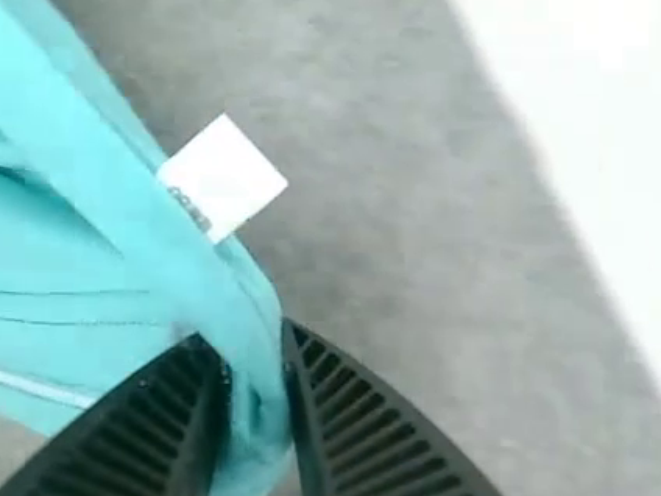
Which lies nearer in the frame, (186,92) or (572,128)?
(186,92)

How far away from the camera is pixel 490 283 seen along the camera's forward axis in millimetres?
457

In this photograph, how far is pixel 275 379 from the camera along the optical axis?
0.123 m

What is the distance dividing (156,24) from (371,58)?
0.131m

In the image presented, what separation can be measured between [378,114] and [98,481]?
346 millimetres

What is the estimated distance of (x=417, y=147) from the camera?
42.9 cm

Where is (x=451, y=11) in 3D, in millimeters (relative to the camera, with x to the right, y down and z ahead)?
(77, -150, 449)

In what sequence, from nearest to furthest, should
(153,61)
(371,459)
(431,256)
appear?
(371,459), (153,61), (431,256)

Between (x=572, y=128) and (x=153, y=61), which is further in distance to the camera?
(x=572, y=128)

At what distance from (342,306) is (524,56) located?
0.208m

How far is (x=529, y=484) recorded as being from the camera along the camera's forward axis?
47.3 centimetres

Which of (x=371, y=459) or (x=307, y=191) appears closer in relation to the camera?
(x=371, y=459)

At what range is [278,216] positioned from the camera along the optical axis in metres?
0.373

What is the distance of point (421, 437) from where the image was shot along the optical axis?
99 millimetres

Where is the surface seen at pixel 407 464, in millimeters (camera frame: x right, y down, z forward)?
(10, 28, 95)

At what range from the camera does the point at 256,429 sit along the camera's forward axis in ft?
0.418

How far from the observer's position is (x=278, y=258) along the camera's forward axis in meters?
0.371

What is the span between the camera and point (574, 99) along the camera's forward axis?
18.07 inches

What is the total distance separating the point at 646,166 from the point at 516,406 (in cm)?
17.1

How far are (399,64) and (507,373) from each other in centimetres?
20.6

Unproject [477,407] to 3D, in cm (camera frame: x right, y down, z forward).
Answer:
(9.1, 9.8, 45.0)

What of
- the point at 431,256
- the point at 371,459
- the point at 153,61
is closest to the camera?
the point at 371,459

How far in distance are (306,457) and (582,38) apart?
40.0 cm
